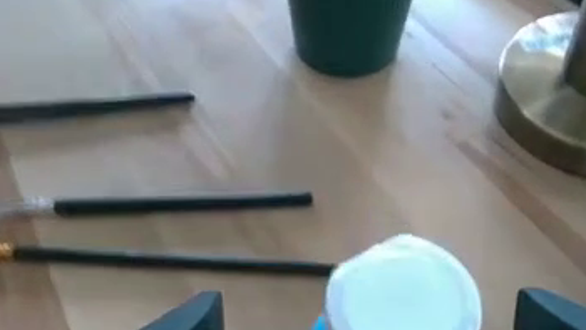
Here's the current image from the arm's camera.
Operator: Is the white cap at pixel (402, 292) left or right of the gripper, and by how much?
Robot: right: 0.2 centimeters
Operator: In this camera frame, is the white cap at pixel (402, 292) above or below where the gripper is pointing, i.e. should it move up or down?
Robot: up
